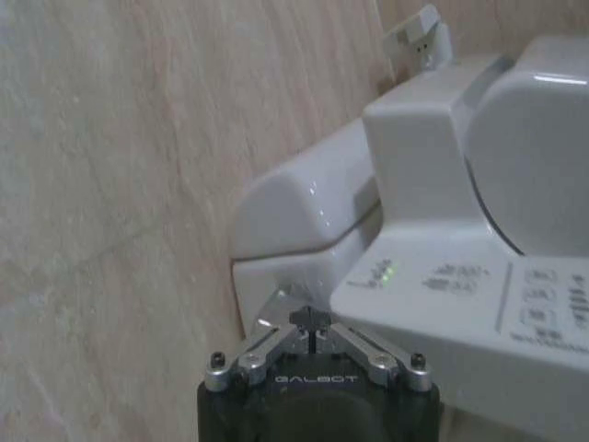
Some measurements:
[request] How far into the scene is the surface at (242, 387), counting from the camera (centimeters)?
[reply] about 12.0 centimeters
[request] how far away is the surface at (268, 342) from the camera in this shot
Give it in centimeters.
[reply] about 14.4 centimeters
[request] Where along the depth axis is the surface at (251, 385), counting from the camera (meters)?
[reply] about 0.122 meters
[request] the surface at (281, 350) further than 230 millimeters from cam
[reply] no
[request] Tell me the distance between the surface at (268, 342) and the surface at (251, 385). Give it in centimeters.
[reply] about 2.4 centimeters
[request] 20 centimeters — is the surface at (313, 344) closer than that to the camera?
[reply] yes
